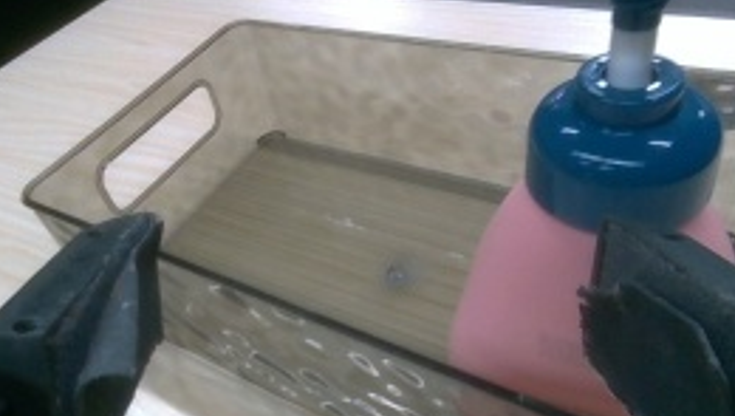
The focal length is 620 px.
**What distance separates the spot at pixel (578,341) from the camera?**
14.2 cm

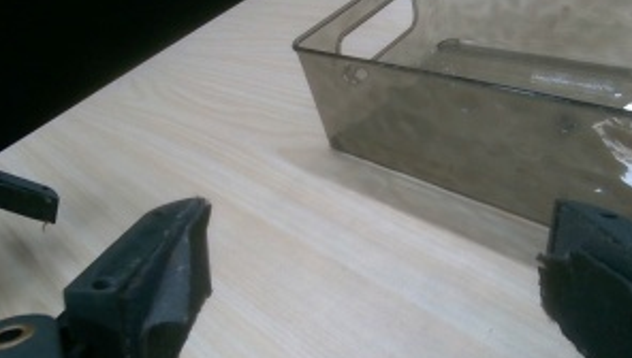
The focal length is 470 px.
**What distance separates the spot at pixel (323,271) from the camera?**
24.2 cm

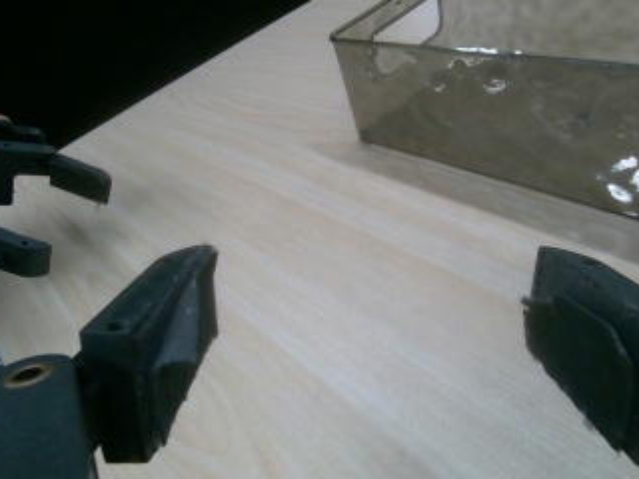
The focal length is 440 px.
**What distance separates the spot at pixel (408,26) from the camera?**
36.5 cm

